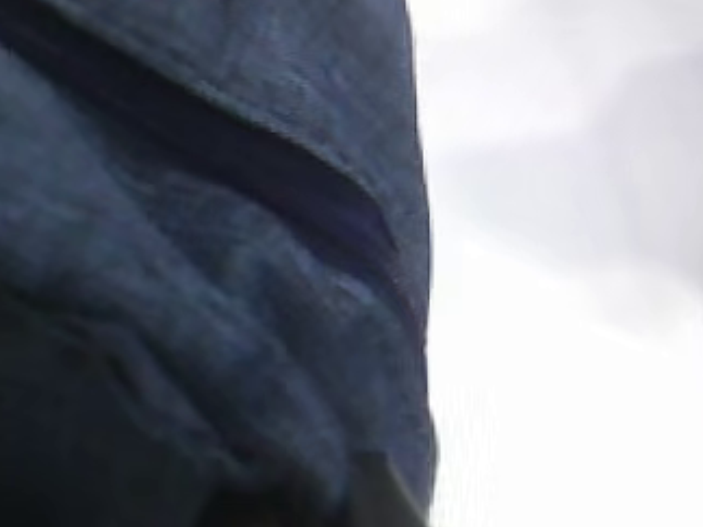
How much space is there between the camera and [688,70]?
1.352ft

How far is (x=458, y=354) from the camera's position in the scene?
31.2 cm

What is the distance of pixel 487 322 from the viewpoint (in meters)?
0.321

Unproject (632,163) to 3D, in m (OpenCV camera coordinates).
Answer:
(0.097, -0.034, 0.375)

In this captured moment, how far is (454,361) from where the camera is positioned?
311 millimetres

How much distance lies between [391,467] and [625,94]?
12.26 inches

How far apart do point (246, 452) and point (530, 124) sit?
287 mm

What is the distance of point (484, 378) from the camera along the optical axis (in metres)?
0.309

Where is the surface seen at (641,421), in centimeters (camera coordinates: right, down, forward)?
(8.3, 4.5, 31.2)

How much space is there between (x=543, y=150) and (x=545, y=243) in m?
0.041

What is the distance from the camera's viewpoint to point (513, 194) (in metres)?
0.355

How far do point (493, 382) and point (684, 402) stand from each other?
2.26 inches

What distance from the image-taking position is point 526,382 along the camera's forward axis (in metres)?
0.312

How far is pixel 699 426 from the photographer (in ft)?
1.037

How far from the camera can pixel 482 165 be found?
35.9 centimetres

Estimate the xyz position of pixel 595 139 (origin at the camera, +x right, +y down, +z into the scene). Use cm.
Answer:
(8.5, -4.3, 37.9)
